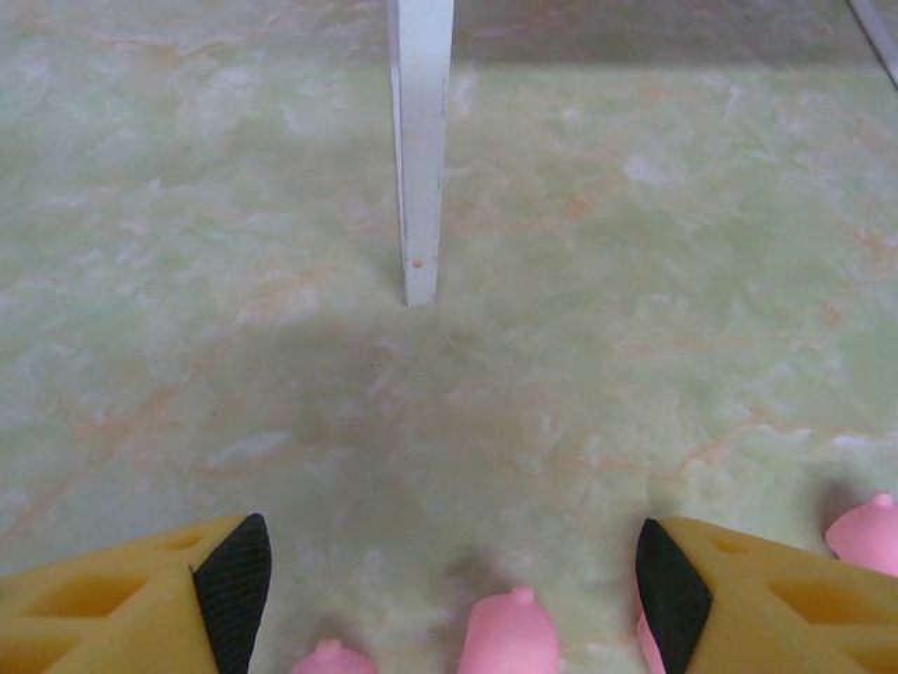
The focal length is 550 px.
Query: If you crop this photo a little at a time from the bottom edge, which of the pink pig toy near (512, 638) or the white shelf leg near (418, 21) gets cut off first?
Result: The pink pig toy.
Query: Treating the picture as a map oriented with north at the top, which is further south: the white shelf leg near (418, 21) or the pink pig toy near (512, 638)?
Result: The pink pig toy.
